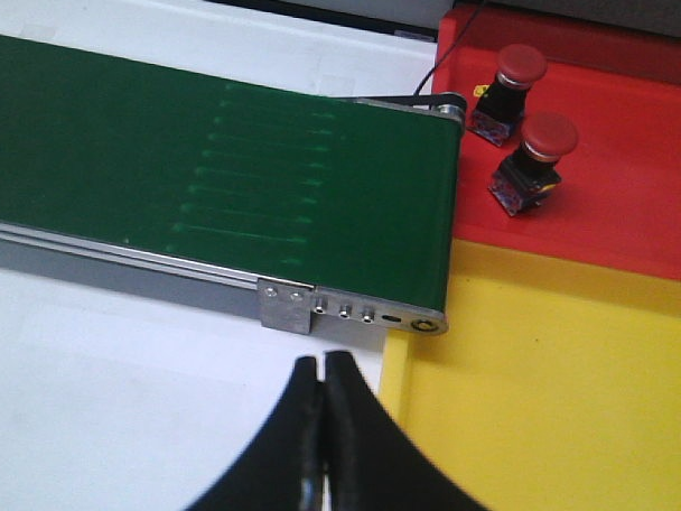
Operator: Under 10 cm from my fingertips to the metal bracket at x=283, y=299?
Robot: nope
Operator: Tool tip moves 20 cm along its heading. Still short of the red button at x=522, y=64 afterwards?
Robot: yep
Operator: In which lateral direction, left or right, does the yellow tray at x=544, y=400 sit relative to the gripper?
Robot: right
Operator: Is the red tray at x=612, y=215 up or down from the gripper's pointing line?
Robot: To aim directly at the red tray at x=612, y=215, the end effector must shift, in its own frame, down.
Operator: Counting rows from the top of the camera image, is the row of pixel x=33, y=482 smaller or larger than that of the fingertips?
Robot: The row number is larger for pixel x=33, y=482.
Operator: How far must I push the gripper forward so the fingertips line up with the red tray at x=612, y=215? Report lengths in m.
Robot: About 0.324 m along the axis.
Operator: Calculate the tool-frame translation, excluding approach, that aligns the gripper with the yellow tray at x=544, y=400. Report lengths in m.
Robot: The alignment correction needed for the yellow tray at x=544, y=400 in the gripper's frame is 0.142 m right and 0.149 m down.
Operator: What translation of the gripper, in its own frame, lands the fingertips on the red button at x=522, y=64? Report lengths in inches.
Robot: In the end effector's frame, the offset from the fingertips to the red button at x=522, y=64 is 5.7 in right, 2.1 in up and 13.2 in forward.
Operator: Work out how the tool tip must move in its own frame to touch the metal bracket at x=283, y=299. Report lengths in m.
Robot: It's 0.026 m left, 0.076 m down and 0.204 m forward in the gripper's frame.
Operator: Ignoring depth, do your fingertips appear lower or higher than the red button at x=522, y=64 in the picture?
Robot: In the picture, the fingertips appear lower than the red button at x=522, y=64.
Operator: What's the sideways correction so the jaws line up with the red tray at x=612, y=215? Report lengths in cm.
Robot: 22.6 cm right, roughly.
